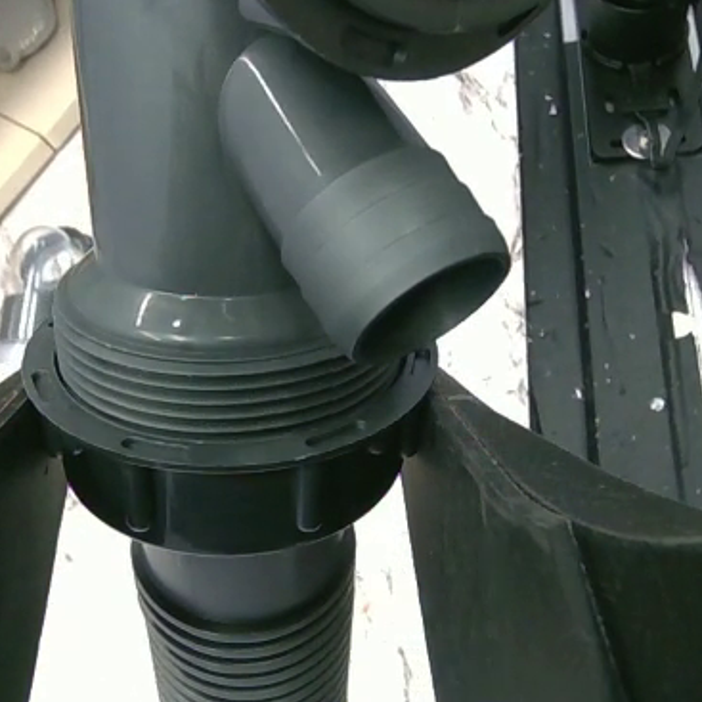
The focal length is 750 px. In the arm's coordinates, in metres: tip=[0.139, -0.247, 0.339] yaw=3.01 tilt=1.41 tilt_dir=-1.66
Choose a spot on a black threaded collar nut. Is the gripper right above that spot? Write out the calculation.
Black threaded collar nut: at (207, 450)
Where the gripper would land: (237, 371)
Offset right in the picture ≈ 0.009 m (measured in the arm's xy plane; from this camera angle, the point appears left of the landing spot)
Offset up in the picture ≈ -0.028 m
Picture right, in the arm's axes = (cos(yaw), sin(yaw)) = (cos(3.01), sin(3.01)) = (-0.991, 0.131)
Picture up, in the arm's axes = (-sin(yaw), cos(yaw)) = (-0.131, -0.991)
Move = offset right × picture right + offset up × picture up = 0.009 × (-0.991, 0.131) + (-0.028) × (-0.131, -0.991) = (-0.005, 0.029) m
Target = tip + move = (0.139, -0.247) + (-0.005, 0.029) = (0.134, -0.218) m
Length of the move = √((-0.005)² + 0.029²) = 0.029 m
Lined up (within 0.02 m)? 0.029 ≥ 0.02, so no
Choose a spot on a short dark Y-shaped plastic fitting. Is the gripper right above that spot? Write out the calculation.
Short dark Y-shaped plastic fitting: at (153, 173)
Where the gripper would land: (237, 371)
Offset right in the picture ≈ 0.009 m (measured in the arm's xy plane; from this camera angle, the point appears left of the landing spot)
Offset up in the picture ≈ 0.002 m
Picture right, in the arm's axes = (cos(yaw), sin(yaw)) = (cos(3.01), sin(3.01)) = (-0.991, 0.131)
Picture up, in the arm's axes = (-sin(yaw), cos(yaw)) = (-0.131, -0.991)
Move = offset right × picture right + offset up × picture up = 0.009 × (-0.991, 0.131) + 0.002 × (-0.131, -0.991) = (-0.009, -0.001) m
Target = tip + move = (0.139, -0.247) + (-0.009, -0.001) = (0.130, -0.248) m
Length of the move = √((-0.009)² + (-0.001)²) = 0.009 m
Lined up (within 0.02 m)? 0.009 < 0.02, so yes
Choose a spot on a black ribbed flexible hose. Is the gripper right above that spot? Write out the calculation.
Black ribbed flexible hose: at (226, 651)
Where the gripper would land: (237, 371)
Offset right in the picture ≈ -0.006 m
Offset up in the picture ≈ -0.049 m
Picture right, in the arm's axes = (cos(yaw), sin(yaw)) = (cos(3.01), sin(3.01)) = (-0.991, 0.131)
Picture up, in the arm's axes = (-sin(yaw), cos(yaw)) = (-0.131, -0.991)
Move = offset right × picture right + offset up × picture up = -0.006 × (-0.991, 0.131) + (-0.049) × (-0.131, -0.991) = (0.012, 0.048) m
Target = tip + move = (0.139, -0.247) + (0.012, 0.048) = (0.151, -0.199) m
Length of the move = √(0.012² + 0.048²) = 0.049 m
Lined up (within 0.02 m)? 0.049 ≥ 0.02, so no
